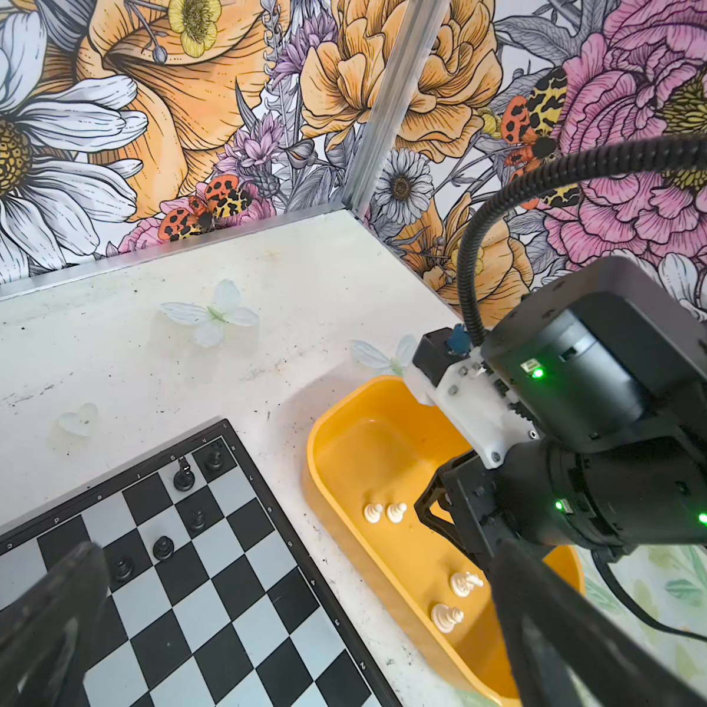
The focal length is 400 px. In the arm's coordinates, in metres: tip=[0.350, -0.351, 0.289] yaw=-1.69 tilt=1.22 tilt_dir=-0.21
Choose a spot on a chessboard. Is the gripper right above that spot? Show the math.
Chessboard: pixel (223, 627)
Going straight down, the gripper lands at: (211, 679)
Gap right in the picture ≈ 0.005 m
Gap up in the picture ≈ 0.029 m
Picture right, in the arm's axes = (cos(yaw), sin(yaw)) = (cos(-1.69), sin(-1.69)) = (-0.119, -0.993)
Picture up, in the arm's axes = (-sin(yaw), cos(yaw)) = (0.993, -0.119)
Move = gap right × picture right + gap up × picture up = 0.005 × (-0.119, -0.993) + 0.029 × (0.993, -0.119) = (0.028, -0.008) m
Target = tip + move = (0.350, -0.351) + (0.028, -0.008) = (0.378, -0.359) m
Length of the move = √(0.028² + (-0.008)²) = 0.029 m
Lined up (within 0.02 m)? 0.029 ≥ 0.02, so no
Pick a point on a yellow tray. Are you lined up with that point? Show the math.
Yellow tray: pixel (380, 443)
Going straight down, the gripper lands at: (211, 679)
Gap right in the picture ≈ 0.158 m
Gap up in the picture ≈ 0.194 m
Picture right, in the arm's axes = (cos(yaw), sin(yaw)) = (cos(-1.69), sin(-1.69)) = (-0.119, -0.993)
Picture up, in the arm's axes = (-sin(yaw), cos(yaw)) = (0.993, -0.119)
Move = gap right × picture right + gap up × picture up = 0.158 × (-0.119, -0.993) + 0.194 × (0.993, -0.119) = (0.174, -0.180) m
Target = tip + move = (0.350, -0.351) + (0.174, -0.180) = (0.524, -0.531) m
Length of the move = √(0.174² + (-0.180)²) = 0.250 m
Lined up (within 0.02 m)? 0.250 ≥ 0.02, so no
